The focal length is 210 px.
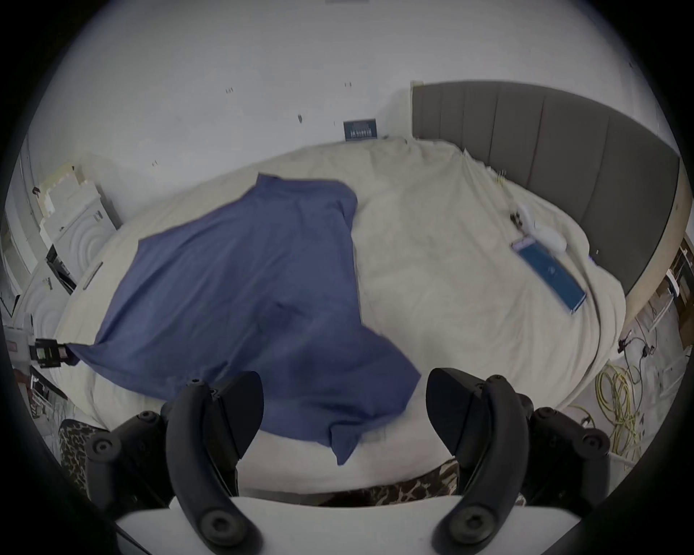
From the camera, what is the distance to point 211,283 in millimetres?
283

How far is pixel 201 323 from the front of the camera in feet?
0.767

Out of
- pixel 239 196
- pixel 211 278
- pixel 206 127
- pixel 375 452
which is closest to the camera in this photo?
pixel 375 452

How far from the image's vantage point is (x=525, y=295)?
0.656 feet

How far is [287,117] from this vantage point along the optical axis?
834 mm

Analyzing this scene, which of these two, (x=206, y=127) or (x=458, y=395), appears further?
(x=206, y=127)

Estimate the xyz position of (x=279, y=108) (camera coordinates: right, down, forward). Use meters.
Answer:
(-0.355, -0.882, 0.789)

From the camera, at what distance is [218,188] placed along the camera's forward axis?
2.154 feet

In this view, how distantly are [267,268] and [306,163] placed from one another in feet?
1.669

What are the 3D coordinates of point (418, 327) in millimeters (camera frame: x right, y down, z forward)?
(74, 52, 203)

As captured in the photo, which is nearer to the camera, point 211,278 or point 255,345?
point 255,345

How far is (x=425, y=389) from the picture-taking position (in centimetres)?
16.1

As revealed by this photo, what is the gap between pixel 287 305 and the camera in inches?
9.47

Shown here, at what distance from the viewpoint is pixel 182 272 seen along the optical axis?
31.3 cm

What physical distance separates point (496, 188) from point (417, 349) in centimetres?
42.7

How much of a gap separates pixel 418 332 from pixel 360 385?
0.261ft

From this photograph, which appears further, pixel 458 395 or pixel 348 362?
pixel 348 362

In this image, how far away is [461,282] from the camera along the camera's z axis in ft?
0.760

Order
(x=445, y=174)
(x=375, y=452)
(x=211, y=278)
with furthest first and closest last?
1. (x=445, y=174)
2. (x=211, y=278)
3. (x=375, y=452)

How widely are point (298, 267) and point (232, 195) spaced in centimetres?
45.7

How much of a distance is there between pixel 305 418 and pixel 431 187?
0.451 metres

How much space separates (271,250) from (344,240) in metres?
0.120

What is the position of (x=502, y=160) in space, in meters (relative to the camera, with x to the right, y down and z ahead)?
(0.399, -0.300, 0.370)
